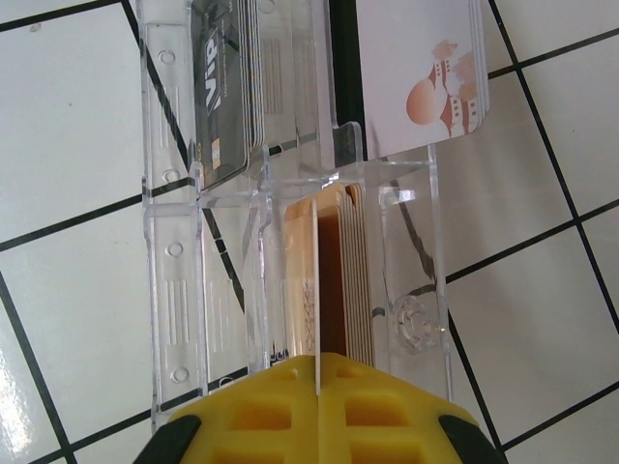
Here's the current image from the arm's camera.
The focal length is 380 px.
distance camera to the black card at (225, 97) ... 13.6cm
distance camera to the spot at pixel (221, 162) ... 14.0cm
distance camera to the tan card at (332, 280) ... 10.4cm
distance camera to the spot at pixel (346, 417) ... 6.4cm
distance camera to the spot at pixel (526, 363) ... 21.7cm
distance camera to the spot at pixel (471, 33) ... 9.7cm
